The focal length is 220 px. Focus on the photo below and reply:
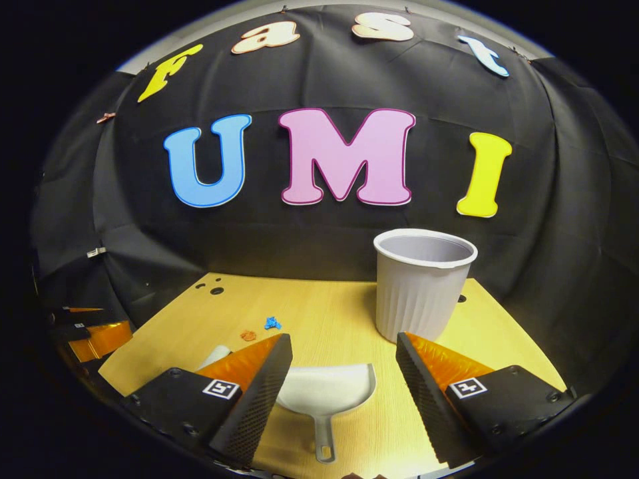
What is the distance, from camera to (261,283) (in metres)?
0.756

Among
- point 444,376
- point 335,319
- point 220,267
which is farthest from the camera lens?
point 220,267

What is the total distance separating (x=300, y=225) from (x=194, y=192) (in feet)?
1.375

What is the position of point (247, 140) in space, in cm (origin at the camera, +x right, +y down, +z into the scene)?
(-23.3, -34.6, 57.1)

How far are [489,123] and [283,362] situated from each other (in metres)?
0.829

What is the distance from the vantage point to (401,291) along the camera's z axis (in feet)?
1.194

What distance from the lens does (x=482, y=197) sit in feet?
1.721

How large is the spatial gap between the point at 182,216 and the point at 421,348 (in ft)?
2.922

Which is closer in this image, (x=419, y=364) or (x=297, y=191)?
(x=419, y=364)

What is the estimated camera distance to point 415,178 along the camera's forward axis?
21.73 inches

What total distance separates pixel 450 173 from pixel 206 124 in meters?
0.814

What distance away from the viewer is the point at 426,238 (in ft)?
1.580

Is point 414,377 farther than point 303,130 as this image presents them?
No

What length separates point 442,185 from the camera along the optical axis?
54.5 cm

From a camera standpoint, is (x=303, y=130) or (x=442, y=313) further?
(x=303, y=130)

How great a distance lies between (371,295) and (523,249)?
662 mm

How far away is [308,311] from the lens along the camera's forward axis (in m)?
0.577

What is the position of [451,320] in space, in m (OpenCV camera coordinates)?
(0.349, 0.250, 0.453)

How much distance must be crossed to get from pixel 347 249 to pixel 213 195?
504mm

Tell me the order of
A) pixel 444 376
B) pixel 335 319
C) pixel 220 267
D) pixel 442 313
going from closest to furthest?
pixel 444 376 → pixel 442 313 → pixel 335 319 → pixel 220 267

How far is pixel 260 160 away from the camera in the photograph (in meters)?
0.599

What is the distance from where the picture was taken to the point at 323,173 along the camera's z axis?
58.7cm

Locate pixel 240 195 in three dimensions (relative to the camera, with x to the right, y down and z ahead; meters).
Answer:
(-0.262, -0.164, 0.656)
